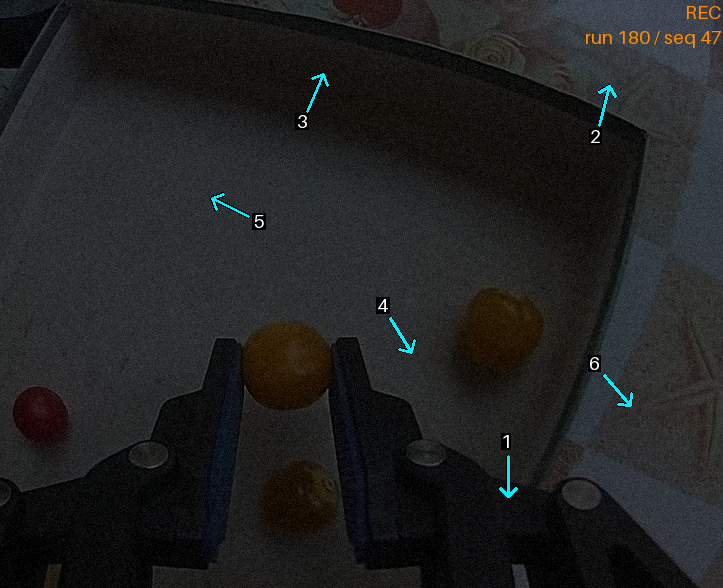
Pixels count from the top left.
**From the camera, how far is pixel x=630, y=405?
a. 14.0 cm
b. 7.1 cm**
a

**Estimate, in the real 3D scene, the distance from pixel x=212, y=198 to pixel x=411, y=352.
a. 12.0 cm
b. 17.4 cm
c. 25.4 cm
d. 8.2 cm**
d

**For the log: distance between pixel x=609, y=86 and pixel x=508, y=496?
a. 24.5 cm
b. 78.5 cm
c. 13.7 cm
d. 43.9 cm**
c

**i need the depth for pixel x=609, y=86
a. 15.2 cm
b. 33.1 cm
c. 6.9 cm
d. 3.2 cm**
a

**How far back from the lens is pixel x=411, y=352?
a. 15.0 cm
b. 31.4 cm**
a

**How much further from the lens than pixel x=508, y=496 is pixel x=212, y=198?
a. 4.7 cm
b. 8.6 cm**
b

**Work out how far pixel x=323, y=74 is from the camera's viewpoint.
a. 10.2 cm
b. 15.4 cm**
b

